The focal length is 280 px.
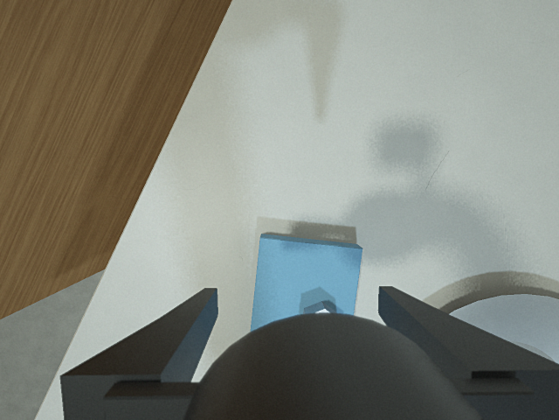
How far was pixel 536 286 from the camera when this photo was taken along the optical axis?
0.285 metres

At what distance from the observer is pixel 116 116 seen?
0.684 meters

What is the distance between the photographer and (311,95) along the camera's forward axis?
0.268 meters

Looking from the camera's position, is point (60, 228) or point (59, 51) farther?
point (60, 228)

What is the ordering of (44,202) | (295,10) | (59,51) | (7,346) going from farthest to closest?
1. (7,346)
2. (44,202)
3. (59,51)
4. (295,10)

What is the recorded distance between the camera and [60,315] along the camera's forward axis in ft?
4.085

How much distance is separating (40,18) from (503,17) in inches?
23.67

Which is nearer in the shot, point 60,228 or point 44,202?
point 44,202

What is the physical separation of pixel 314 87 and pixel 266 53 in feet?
0.183

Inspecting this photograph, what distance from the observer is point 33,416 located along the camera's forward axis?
128.7cm

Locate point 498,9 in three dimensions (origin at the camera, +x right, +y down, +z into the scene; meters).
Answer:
(0.206, -0.189, 0.261)

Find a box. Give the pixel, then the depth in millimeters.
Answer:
(303, 276), 262 millimeters

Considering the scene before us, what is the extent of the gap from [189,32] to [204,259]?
0.794 metres

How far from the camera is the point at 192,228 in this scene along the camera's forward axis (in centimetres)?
27.9

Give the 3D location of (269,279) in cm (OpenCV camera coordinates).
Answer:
(-1.0, 6.6, 26.2)

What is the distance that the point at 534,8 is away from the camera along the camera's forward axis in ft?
0.857

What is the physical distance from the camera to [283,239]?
26.2cm

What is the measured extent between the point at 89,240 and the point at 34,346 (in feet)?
2.832
